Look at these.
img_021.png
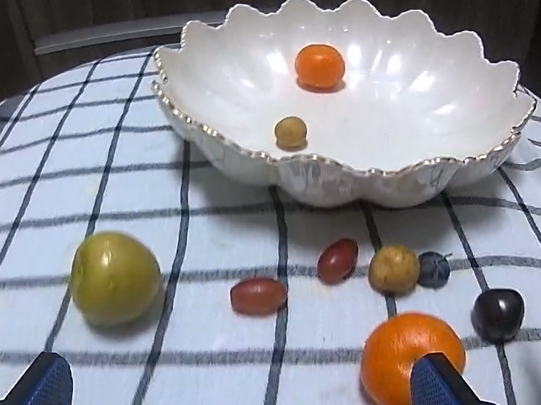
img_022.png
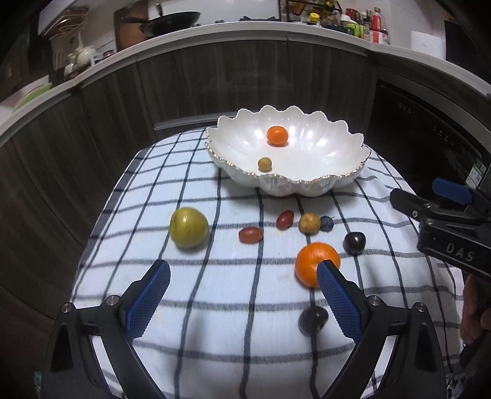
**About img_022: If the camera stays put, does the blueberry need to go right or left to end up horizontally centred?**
Left.

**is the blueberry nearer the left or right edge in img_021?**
Right.

